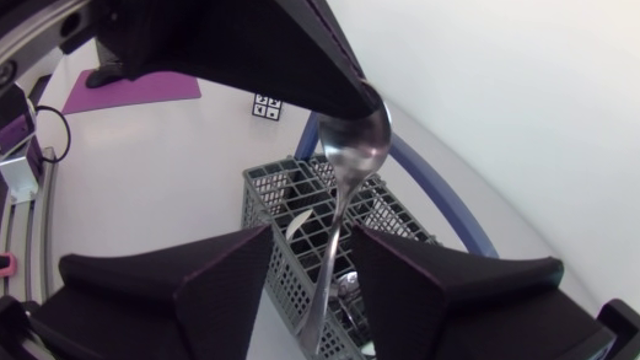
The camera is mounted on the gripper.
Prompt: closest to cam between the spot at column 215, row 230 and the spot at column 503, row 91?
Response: the spot at column 215, row 230

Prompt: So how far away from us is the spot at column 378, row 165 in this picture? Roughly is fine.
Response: ~11 centimetres

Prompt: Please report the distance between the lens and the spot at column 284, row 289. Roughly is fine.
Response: ~27 centimetres

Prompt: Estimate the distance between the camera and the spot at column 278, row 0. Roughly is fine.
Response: ~6 centimetres

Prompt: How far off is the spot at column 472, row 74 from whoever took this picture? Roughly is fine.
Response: ~61 centimetres

